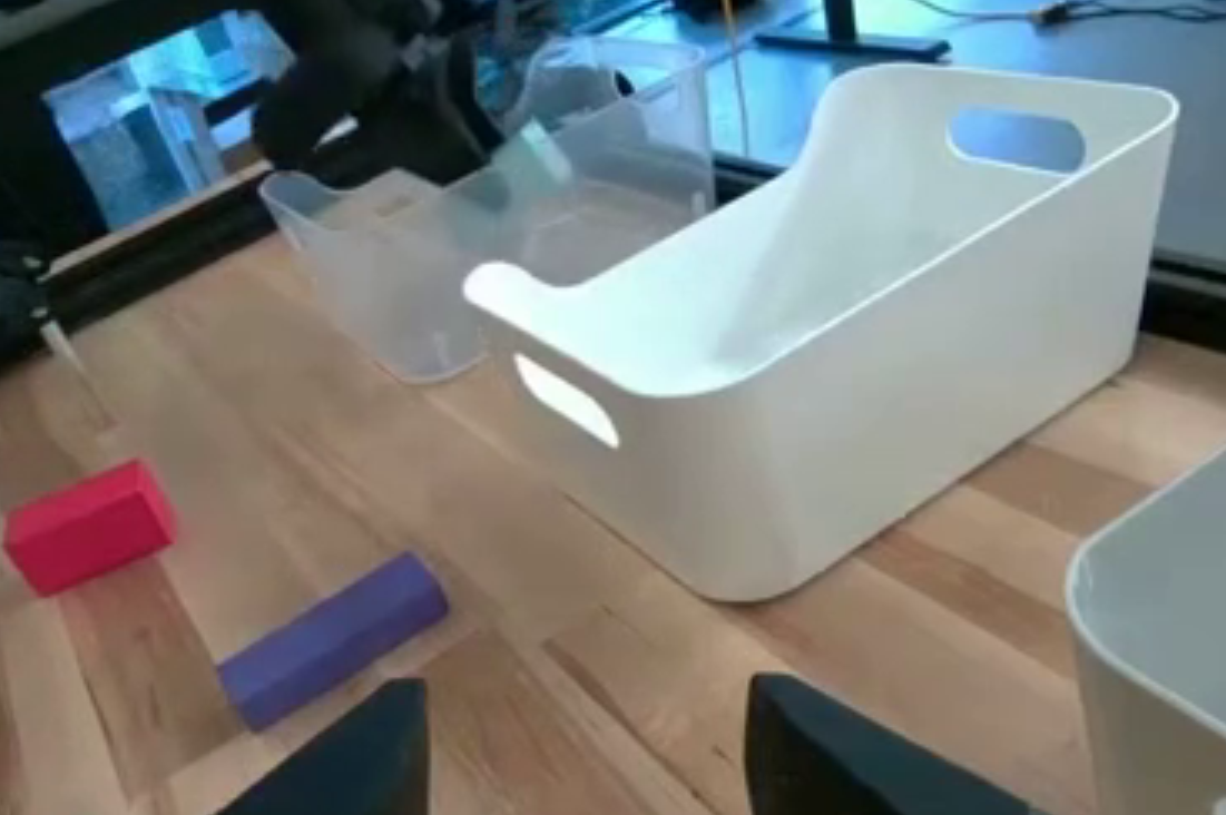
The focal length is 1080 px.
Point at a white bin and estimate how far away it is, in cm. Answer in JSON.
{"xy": [780, 379], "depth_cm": 27.1}
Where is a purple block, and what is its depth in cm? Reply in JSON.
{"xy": [385, 609], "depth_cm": 35.5}
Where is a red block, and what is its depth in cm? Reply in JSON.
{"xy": [95, 526], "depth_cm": 44.0}
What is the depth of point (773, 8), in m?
3.511
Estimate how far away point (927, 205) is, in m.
0.415
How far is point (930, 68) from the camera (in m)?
0.391
